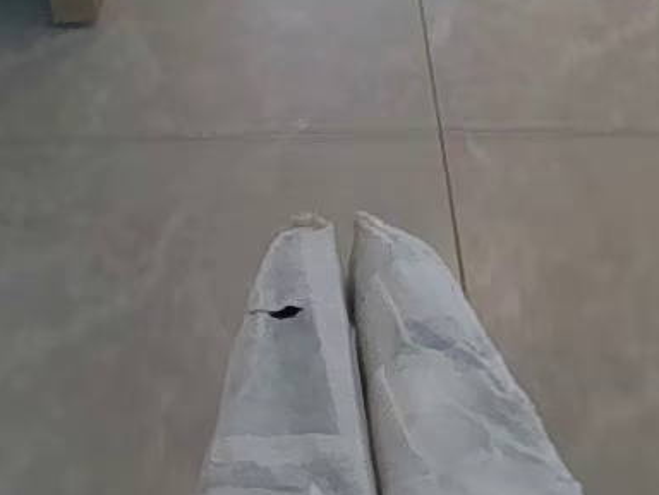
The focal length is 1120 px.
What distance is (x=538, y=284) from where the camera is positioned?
3.498ft

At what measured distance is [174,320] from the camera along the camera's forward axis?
1.018 metres

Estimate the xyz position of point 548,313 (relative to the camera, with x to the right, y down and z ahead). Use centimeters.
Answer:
(19.8, 6.2, 104.0)

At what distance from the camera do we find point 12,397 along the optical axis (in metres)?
0.947

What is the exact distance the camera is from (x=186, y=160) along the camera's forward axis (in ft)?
3.883

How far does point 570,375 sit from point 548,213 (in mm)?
210

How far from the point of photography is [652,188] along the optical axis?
1169 mm

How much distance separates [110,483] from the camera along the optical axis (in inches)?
34.92

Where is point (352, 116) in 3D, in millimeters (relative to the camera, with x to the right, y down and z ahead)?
(23, -141, 1245)

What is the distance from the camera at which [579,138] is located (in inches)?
48.32

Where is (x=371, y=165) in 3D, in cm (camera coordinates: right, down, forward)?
(4.2, -8.3, 118.6)

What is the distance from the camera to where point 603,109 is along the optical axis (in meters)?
1.264

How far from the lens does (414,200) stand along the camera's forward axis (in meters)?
1.145
